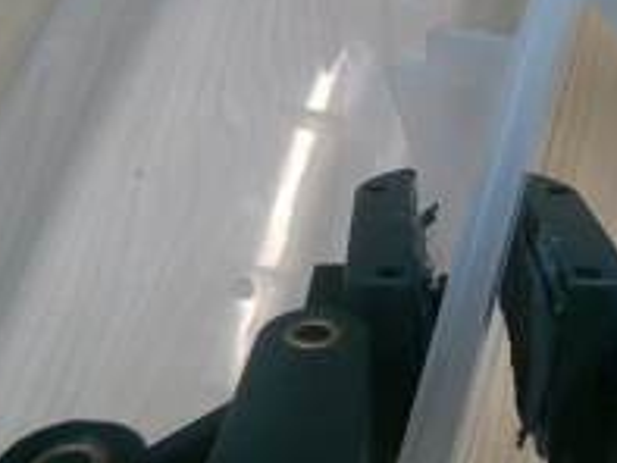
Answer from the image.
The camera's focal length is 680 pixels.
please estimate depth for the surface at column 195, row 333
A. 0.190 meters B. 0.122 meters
A
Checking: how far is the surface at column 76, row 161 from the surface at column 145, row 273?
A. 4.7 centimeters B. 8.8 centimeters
A
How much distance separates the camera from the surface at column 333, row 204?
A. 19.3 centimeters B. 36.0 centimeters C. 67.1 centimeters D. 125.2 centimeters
A
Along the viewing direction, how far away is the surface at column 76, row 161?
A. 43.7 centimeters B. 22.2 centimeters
B
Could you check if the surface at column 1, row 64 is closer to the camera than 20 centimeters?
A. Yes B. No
B
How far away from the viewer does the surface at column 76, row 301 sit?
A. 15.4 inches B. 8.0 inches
B
